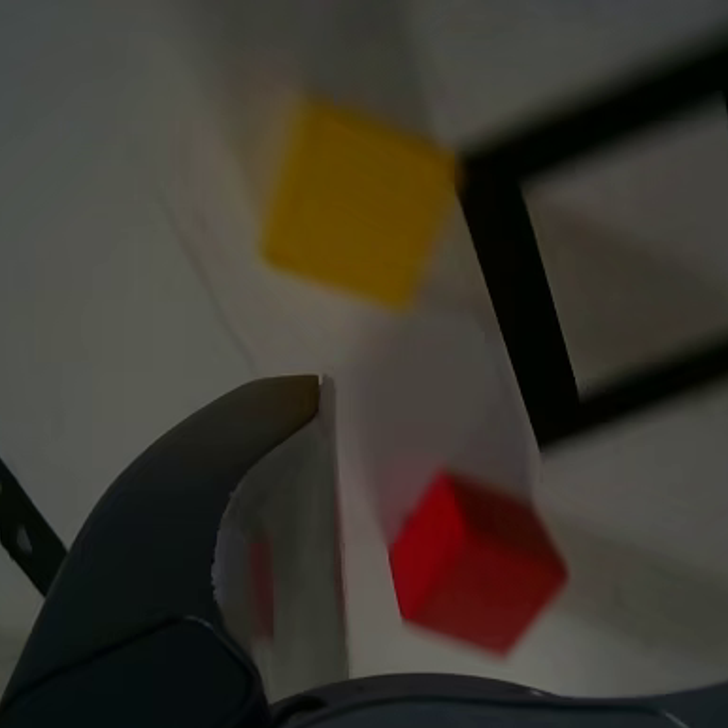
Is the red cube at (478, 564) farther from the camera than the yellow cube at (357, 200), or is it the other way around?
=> the red cube
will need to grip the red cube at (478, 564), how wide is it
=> 6 centimeters
